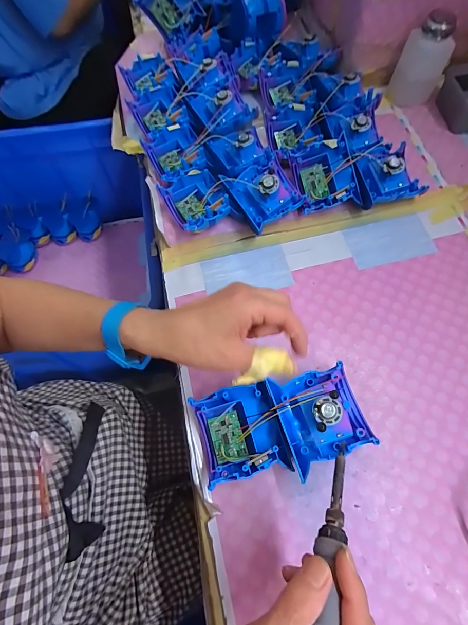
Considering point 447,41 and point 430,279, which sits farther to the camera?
point 447,41

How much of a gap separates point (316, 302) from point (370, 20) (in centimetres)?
41.0

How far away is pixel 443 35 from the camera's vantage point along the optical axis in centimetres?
43.6

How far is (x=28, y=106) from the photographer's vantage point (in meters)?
0.798

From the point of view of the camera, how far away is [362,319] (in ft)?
1.182

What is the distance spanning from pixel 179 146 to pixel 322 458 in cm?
43.5

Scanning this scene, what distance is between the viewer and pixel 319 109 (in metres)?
0.440

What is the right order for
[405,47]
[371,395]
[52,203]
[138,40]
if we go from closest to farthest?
1. [371,395]
2. [405,47]
3. [138,40]
4. [52,203]

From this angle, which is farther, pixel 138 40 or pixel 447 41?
pixel 138 40

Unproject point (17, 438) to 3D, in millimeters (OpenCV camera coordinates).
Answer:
(-165, 97, 233)

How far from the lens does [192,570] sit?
39.4 cm

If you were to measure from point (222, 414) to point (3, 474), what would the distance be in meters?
0.174

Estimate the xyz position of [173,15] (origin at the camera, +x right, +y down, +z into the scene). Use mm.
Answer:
(-99, -491, 543)

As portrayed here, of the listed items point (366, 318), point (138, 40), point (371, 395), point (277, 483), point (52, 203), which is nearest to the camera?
point (277, 483)

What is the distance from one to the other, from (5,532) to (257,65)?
649mm

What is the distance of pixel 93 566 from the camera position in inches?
13.45

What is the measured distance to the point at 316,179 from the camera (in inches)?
16.44

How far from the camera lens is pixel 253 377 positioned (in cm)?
24.7

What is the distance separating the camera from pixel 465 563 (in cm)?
25.6

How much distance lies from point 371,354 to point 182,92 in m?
0.449

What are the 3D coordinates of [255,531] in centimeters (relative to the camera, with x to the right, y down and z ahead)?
(2.0, 20.4, 27.5)

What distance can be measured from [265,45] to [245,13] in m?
0.049

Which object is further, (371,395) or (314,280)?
(314,280)
